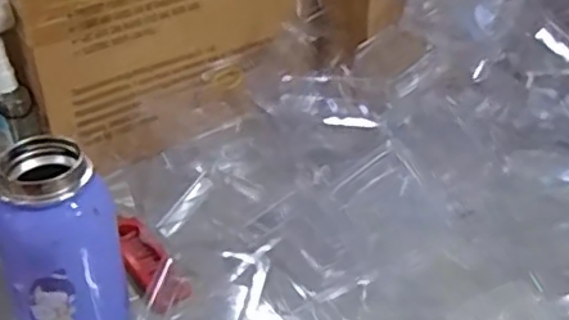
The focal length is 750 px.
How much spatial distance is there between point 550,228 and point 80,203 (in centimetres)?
34.5

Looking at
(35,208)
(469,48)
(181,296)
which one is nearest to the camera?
(35,208)

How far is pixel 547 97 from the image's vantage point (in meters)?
0.651

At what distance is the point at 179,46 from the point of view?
67.3 centimetres

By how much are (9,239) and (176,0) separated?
0.288m

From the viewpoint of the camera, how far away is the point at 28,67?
60.8 cm

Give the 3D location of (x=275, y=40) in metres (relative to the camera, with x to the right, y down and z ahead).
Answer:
(-0.009, -0.114, 0.717)

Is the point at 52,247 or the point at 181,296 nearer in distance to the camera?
the point at 52,247

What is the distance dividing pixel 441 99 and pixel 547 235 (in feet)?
0.496

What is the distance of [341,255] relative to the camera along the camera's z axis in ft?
1.807

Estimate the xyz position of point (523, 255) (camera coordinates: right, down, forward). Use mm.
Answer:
(173, 69, 557)

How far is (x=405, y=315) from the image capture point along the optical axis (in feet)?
1.707

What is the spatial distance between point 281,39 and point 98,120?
0.626 ft

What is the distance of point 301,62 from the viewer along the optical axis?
735mm

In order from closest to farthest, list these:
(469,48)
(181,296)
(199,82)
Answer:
(181,296) < (469,48) < (199,82)

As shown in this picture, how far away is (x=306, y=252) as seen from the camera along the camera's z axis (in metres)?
0.559

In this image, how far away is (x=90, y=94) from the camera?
25.32 inches

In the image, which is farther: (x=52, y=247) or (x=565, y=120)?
(x=565, y=120)

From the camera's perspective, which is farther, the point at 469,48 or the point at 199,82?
the point at 199,82

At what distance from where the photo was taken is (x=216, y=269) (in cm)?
52.9

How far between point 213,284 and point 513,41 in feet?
1.066

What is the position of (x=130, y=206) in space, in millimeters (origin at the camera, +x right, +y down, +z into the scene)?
(-130, 39, 623)

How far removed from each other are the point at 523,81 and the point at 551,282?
7.25 inches
